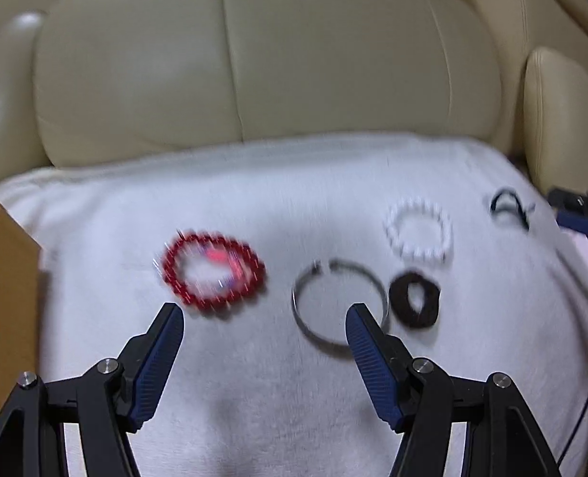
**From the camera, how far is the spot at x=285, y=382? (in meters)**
0.146 m

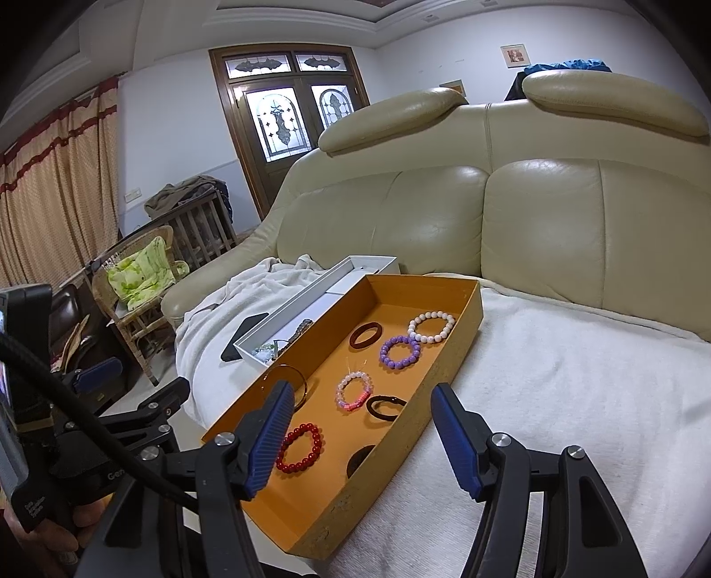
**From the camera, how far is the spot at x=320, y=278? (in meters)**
0.582 m

